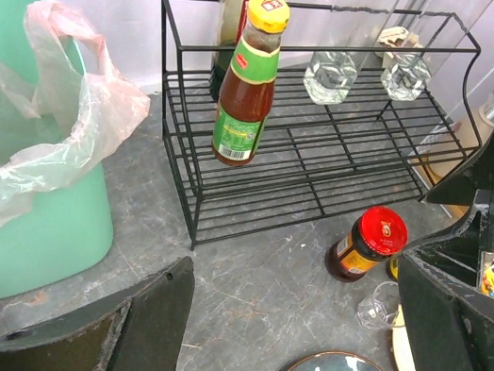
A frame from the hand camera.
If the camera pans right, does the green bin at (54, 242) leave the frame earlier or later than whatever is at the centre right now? Earlier.
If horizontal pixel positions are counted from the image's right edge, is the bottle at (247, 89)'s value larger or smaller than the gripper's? Larger.
